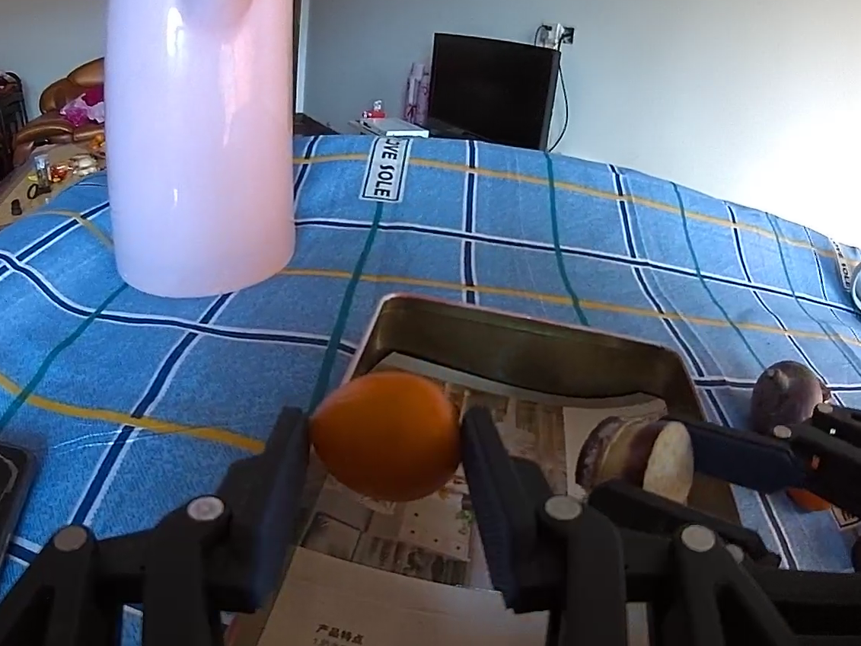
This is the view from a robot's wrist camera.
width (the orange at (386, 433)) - 1.3 inches
